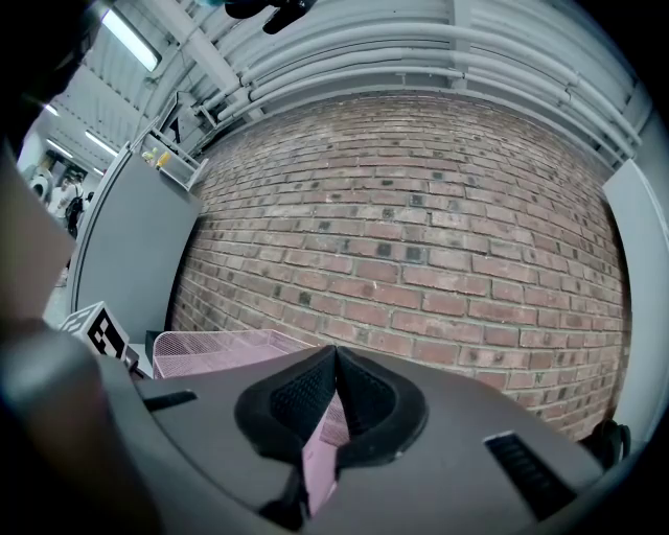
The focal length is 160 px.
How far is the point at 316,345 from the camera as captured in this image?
1.319 ft

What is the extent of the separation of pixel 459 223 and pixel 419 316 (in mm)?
289

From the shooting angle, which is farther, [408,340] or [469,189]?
[469,189]

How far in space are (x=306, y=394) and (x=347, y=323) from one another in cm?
34.0

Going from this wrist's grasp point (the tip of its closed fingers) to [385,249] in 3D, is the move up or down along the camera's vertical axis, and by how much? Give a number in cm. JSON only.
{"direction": "up", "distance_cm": 10.2}

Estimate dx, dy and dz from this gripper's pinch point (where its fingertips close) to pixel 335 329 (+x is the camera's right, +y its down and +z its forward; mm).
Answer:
(5, 113, 294)

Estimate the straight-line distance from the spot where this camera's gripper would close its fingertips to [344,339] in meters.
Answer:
0.31

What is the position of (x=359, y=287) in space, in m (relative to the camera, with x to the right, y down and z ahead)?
(0.062, 0.055, 0.413)

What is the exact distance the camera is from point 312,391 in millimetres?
73

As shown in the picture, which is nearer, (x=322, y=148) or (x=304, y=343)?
(x=304, y=343)

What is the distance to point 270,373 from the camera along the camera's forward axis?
6.5 cm

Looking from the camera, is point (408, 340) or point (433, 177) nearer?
point (408, 340)

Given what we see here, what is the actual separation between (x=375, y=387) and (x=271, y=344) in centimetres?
46.0

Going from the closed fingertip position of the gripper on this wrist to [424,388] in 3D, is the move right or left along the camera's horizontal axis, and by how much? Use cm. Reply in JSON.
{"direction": "right", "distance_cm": 4.6}

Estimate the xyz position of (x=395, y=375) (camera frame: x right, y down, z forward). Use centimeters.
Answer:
(2.9, 5.3, 6.6)

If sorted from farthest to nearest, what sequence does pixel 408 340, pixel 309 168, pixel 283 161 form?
pixel 283 161 → pixel 309 168 → pixel 408 340

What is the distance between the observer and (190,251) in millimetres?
756

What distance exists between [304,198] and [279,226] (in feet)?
0.47

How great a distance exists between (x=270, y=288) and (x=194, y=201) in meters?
0.75

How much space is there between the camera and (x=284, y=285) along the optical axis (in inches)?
19.00

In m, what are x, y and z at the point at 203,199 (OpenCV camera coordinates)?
(-0.982, -0.506, 0.912)

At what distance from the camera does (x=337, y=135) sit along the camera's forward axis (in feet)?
2.09

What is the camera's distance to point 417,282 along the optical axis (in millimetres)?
372

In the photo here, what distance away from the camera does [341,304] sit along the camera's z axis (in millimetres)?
415

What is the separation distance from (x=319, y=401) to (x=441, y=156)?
73.6cm

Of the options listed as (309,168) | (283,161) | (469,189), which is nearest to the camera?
(469,189)

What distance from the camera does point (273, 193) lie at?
0.63 m
